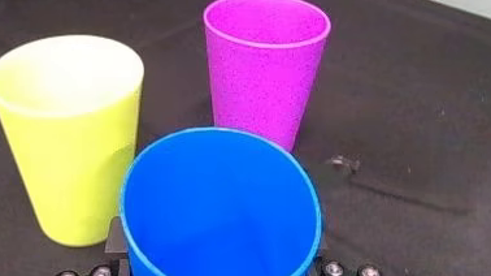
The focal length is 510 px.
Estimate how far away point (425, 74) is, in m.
0.373
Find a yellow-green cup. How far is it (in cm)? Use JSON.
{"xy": [64, 93], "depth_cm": 24.2}
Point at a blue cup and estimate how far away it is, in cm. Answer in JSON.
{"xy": [220, 207], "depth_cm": 18.3}
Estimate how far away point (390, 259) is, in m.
0.232
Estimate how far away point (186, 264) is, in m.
0.193
